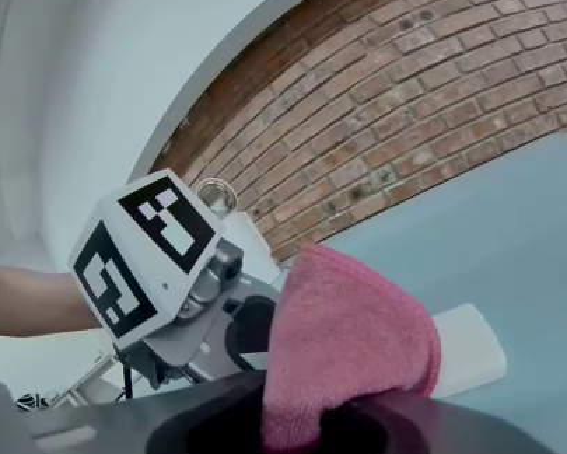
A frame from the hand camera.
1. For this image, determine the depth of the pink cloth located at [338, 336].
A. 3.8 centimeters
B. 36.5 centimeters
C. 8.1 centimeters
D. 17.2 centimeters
C
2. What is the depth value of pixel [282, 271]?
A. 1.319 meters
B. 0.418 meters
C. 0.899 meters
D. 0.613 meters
D
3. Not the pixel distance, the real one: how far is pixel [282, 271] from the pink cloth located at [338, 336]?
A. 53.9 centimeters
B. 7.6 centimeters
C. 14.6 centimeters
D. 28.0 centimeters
A
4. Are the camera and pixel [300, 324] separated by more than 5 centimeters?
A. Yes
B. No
A
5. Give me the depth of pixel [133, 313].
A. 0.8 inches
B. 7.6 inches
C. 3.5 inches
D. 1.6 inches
C
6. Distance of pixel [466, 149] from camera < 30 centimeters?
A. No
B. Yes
A
